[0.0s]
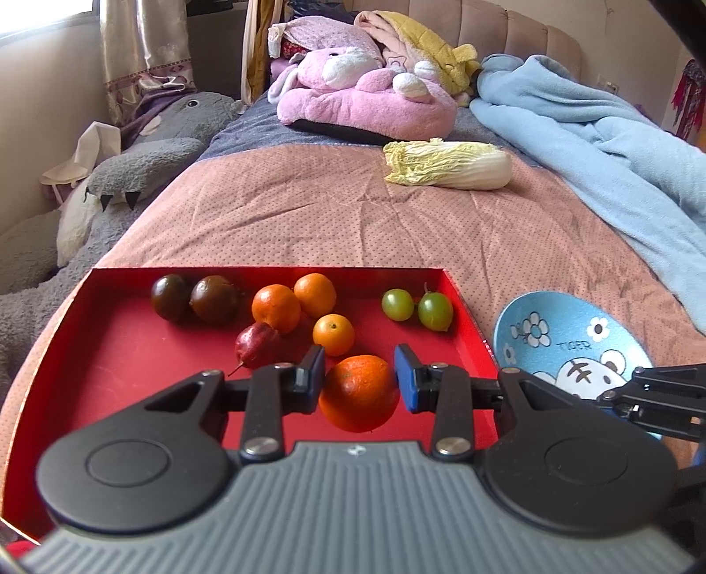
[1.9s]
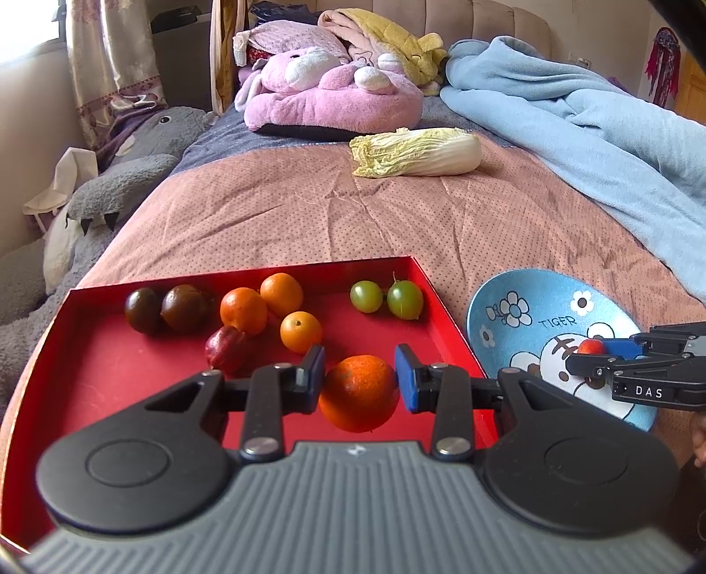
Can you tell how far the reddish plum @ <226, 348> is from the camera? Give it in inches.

8.0

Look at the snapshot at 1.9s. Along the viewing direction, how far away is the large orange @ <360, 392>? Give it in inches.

5.0

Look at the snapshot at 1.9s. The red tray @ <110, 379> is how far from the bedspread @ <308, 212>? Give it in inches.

11.2

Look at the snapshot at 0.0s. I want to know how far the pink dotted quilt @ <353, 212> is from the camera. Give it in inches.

15.7

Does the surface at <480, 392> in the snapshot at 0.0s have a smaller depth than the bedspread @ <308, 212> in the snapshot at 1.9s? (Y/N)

Y.

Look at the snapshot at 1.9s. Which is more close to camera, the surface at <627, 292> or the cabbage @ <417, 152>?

surface at <627, 292>

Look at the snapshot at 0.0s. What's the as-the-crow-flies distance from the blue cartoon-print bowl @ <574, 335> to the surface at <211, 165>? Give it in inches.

22.2

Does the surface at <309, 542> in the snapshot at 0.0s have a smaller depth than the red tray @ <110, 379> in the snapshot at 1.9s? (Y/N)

Y.

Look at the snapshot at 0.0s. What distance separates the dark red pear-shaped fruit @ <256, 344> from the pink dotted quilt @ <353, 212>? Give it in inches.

9.2

